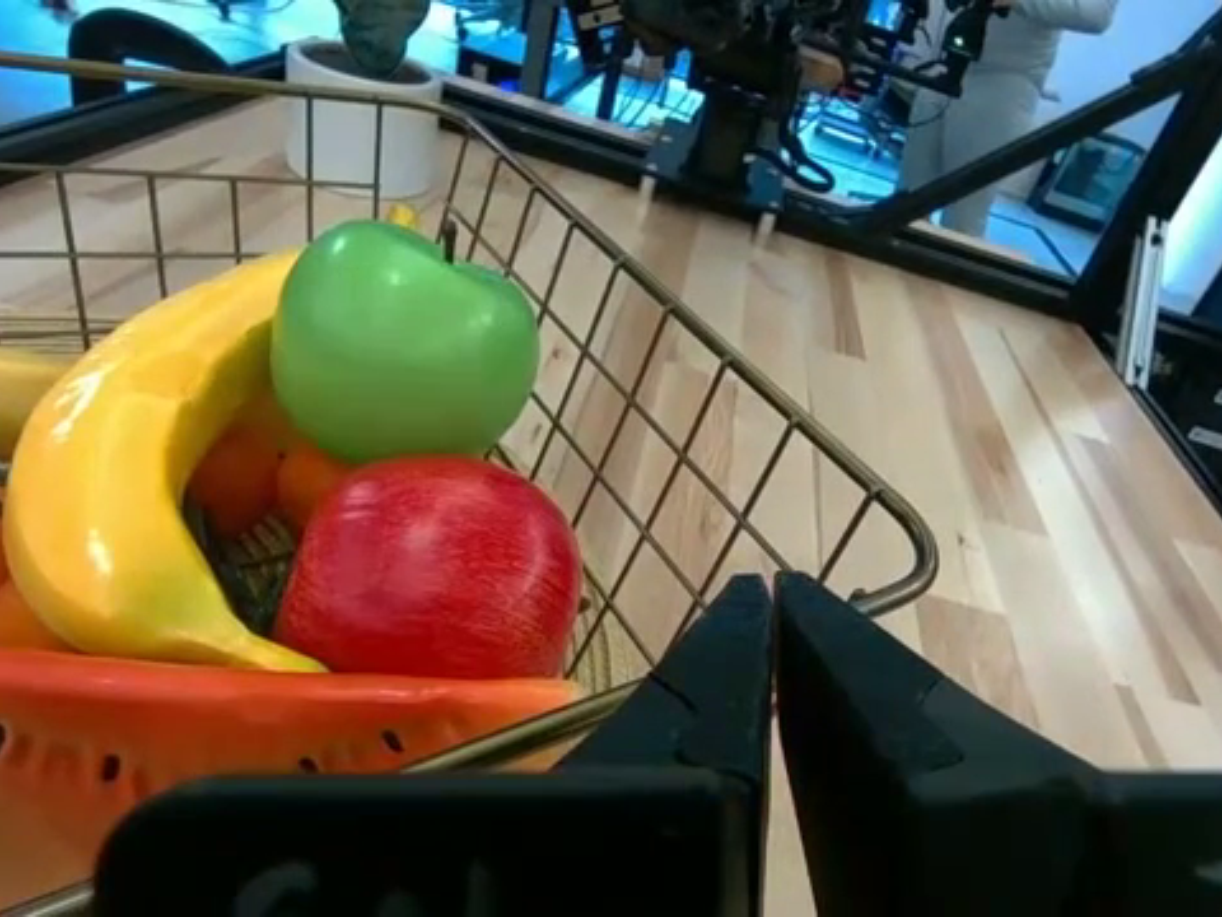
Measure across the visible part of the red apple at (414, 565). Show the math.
True size: about 7.3 cm
Endpoints: (293, 558), (580, 575)
Size in the image = sqrt((580 - 293)^2 + (575 - 558)^2) = 288 px
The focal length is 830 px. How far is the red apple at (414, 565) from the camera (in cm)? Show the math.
Distance = focal length * true size / size in the image = 830 * 7.3 / 288 = 21.0 cm
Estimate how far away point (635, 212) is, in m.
0.668
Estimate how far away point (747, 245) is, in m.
0.650
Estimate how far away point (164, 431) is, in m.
0.207
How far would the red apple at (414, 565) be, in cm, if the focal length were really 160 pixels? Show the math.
Distance = focal length * true size / size in the image = 160 * 7.3 / 288 = 4.1 cm
